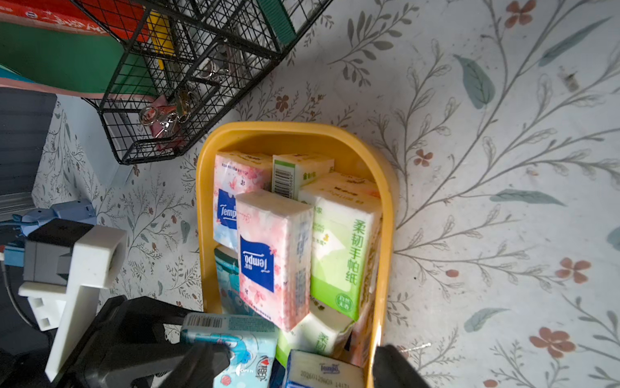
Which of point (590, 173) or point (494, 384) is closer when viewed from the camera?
point (590, 173)

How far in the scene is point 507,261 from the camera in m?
0.188

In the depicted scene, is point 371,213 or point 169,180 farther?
point 169,180

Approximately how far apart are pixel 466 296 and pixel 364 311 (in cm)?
7.6

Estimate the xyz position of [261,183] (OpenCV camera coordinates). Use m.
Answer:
(-0.037, -0.007, 0.203)

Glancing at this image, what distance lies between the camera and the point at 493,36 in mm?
173

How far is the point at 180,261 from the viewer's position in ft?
1.286

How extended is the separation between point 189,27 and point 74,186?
0.476 m

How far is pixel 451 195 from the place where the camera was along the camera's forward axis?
199 millimetres

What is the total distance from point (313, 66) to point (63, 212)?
52.3 centimetres

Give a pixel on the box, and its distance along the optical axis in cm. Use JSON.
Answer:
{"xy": [386, 217], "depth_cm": 15.5}

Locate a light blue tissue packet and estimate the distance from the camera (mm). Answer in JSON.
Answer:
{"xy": [243, 344], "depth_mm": 202}

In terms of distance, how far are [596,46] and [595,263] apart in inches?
4.38

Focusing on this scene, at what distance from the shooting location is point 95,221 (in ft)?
1.673

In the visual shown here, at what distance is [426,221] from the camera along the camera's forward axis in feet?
0.689

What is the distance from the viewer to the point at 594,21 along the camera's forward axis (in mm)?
152

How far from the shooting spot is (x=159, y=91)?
0.335 meters

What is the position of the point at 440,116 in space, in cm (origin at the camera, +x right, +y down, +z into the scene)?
(8.9, -4.9, 19.5)
